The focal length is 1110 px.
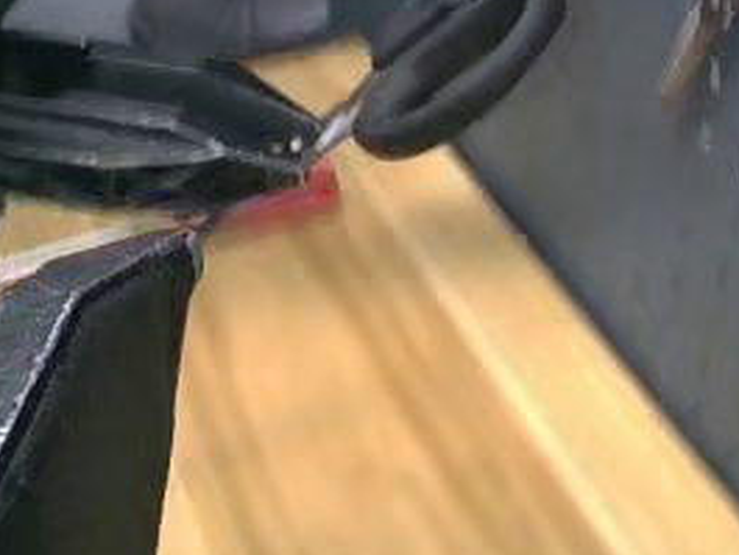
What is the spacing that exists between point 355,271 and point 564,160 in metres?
0.117

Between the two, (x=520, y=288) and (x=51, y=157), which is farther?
(x=520, y=288)

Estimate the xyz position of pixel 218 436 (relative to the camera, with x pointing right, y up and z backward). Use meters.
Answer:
(-0.060, -0.063, -0.463)

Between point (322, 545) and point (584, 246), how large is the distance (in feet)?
0.564

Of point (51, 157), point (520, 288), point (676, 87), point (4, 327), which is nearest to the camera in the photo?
point (4, 327)

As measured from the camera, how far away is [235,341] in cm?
50.5

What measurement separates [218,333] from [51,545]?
43.9 cm

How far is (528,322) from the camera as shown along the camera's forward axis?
0.508 meters

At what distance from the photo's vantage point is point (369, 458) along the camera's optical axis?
17.83 inches

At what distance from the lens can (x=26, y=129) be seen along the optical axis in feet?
0.842

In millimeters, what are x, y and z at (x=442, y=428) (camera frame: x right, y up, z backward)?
(31, -61, -462)

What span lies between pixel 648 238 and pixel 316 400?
154mm

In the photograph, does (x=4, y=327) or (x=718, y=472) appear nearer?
(x=4, y=327)

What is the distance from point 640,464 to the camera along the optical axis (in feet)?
1.456

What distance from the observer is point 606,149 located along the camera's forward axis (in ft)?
1.470

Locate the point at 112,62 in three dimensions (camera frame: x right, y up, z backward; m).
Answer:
(-0.062, 0.052, -0.269)

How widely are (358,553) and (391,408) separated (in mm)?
69

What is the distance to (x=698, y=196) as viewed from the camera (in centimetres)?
39.4

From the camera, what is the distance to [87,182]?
0.263 m

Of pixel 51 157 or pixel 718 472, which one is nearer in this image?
pixel 51 157

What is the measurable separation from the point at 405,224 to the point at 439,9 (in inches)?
9.63

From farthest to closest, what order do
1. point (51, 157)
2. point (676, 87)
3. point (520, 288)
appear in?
point (520, 288) > point (676, 87) > point (51, 157)

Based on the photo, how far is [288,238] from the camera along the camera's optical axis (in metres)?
0.558
